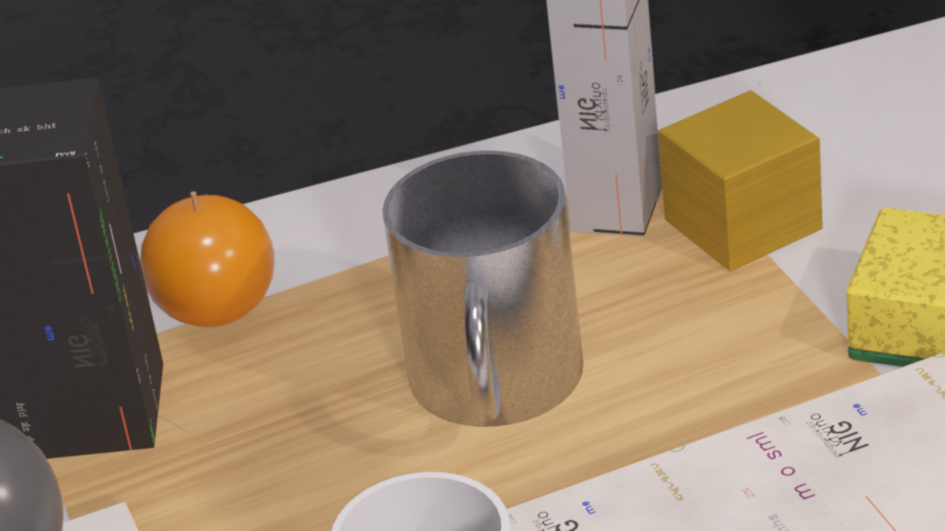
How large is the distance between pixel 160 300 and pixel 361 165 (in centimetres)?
126.7

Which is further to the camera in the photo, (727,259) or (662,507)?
(727,259)

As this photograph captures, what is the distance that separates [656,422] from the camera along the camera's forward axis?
1146mm

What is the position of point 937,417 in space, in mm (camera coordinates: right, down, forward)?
(200, 65, 1096)

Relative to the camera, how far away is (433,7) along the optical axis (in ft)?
8.88

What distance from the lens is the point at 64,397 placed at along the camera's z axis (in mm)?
1150

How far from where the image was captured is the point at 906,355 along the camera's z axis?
115.3 cm

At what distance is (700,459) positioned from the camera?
3.581 ft

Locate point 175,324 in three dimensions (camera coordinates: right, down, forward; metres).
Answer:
(-0.145, 0.029, 1.246)

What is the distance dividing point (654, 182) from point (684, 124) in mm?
46

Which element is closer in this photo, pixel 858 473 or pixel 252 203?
pixel 858 473

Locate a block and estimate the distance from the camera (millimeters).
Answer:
(741,179), 1203 millimeters

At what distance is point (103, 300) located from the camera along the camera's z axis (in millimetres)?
1119

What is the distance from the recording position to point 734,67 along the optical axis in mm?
2547

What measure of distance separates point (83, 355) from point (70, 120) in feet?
0.36

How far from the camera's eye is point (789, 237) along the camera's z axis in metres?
1.24

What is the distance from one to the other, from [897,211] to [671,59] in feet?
4.58
